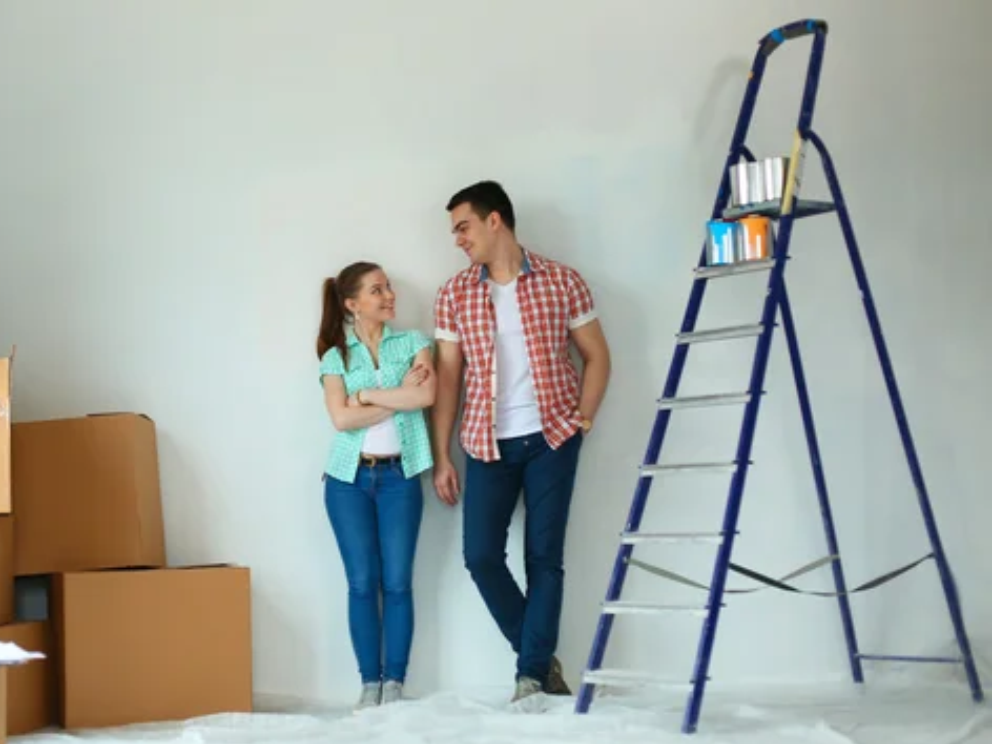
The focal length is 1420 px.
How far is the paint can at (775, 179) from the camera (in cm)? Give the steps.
Endpoints: (773, 156), (775, 200)
Actual size ≈ 12.6 cm
Size in the image = √((775 - 773)² + (200 - 156)²) = 44 px
Depth = focal length · actual size / size in the image = 1420 · 12.6 / 44 = 406.6 cm
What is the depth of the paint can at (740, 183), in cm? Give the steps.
Endpoints: (738, 162), (740, 206)
Actual size ≈ 12.8 cm
Size in the image = √((740 - 738)² + (206 - 162)²) = 44 px
Depth = focal length · actual size / size in the image = 1420 · 12.8 / 44 = 413.1 cm
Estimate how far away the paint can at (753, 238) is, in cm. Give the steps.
Endpoints: (755, 215), (755, 261)
Actual size ≈ 13.3 cm
Size in the image = 261 - 215 = 46 px
Depth = focal length · actual size / size in the image = 1420 · 13.3 / 46 = 410.6 cm
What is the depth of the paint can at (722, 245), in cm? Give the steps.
Endpoints: (721, 219), (721, 266)
Actual size ≈ 13.4 cm
Size in the image = 266 - 219 = 47 px
Depth = focal length · actual size / size in the image = 1420 · 13.4 / 47 = 404.9 cm
